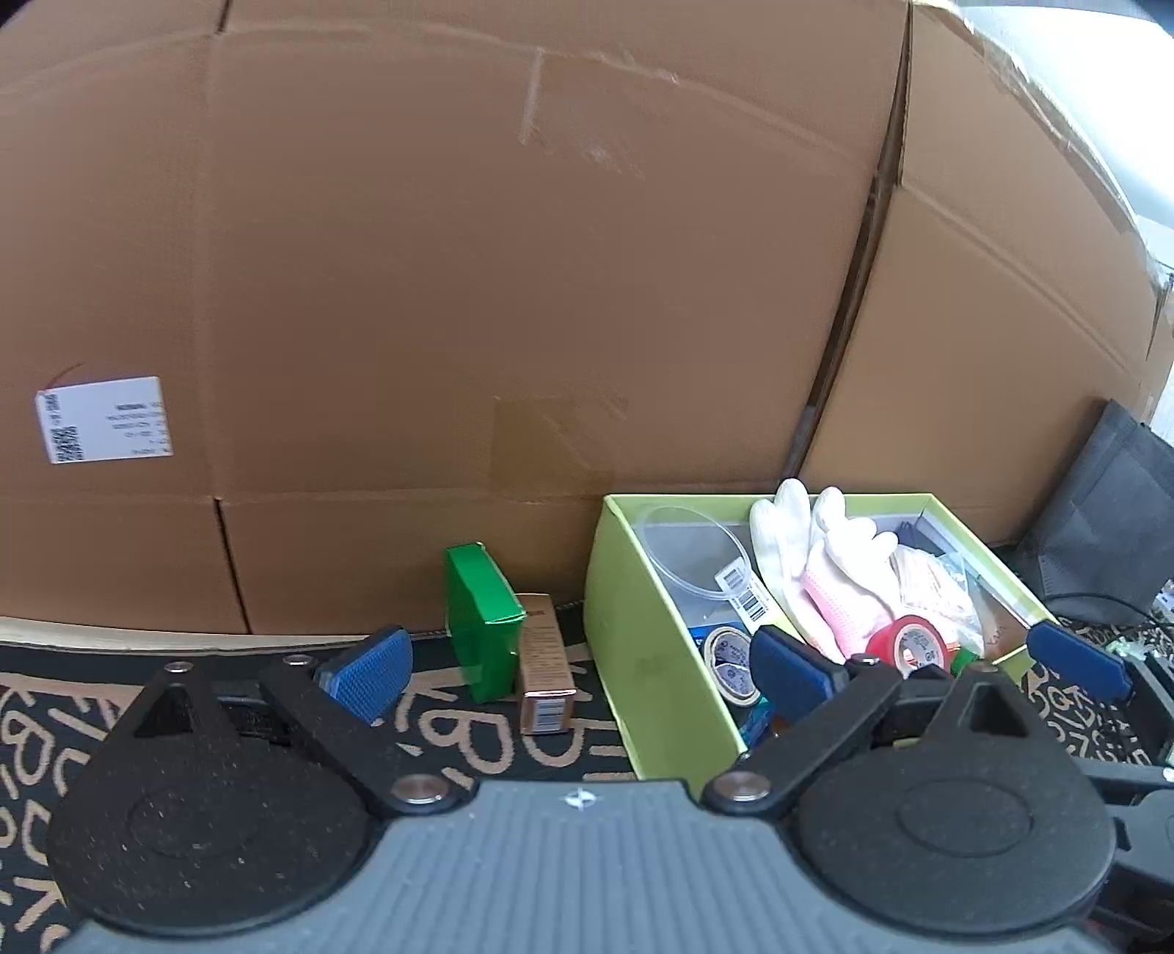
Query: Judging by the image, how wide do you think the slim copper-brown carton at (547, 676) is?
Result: 25 millimetres.
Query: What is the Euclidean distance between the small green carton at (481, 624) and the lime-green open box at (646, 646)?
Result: 80 millimetres.
